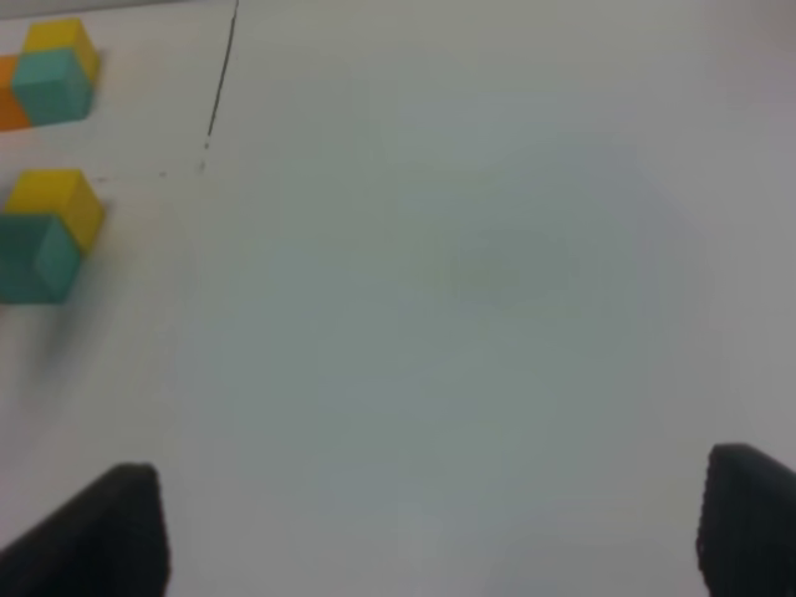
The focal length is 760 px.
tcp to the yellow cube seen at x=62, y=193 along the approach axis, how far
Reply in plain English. For the fingertips to be even with the yellow cube seen at x=62, y=193, the arm must advance 34.6 centimetres.
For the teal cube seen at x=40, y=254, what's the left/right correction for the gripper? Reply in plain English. The TCP must translate sideways to align with the teal cube seen at x=40, y=254, by 19.4 centimetres to the left.
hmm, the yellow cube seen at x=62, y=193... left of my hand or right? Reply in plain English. Relative to my fingers, the yellow cube seen at x=62, y=193 is on my left.
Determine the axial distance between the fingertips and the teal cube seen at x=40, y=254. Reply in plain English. The forward offset of the teal cube seen at x=40, y=254 from the gripper's fingertips along the tool axis is 31.0 centimetres.
